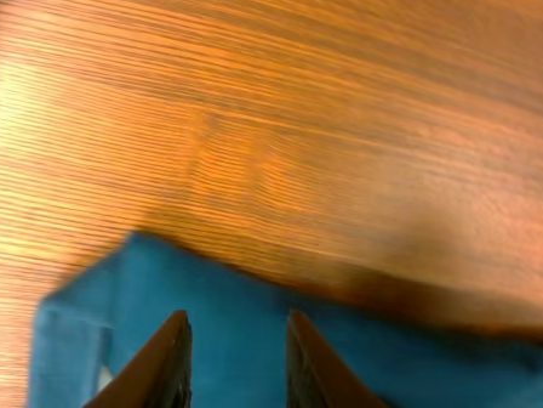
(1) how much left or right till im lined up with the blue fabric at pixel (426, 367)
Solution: Best guess: 11 cm right.
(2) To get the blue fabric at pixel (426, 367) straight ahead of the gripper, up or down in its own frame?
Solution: It's down.
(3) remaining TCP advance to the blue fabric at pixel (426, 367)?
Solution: It's 9 cm.
